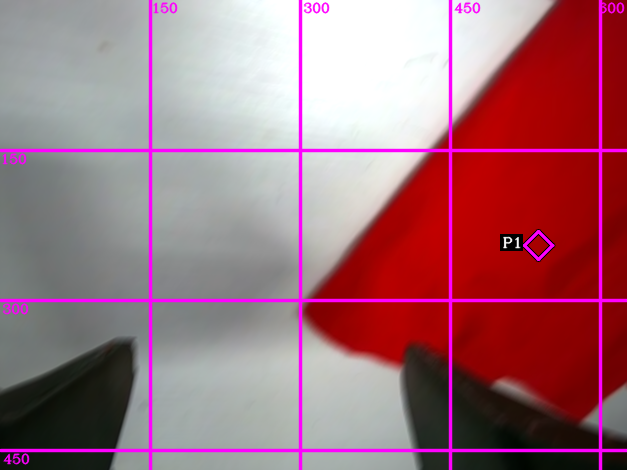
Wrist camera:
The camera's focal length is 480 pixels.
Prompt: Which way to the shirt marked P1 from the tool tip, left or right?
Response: Right

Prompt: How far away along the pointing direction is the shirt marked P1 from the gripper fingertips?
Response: 8.1 cm

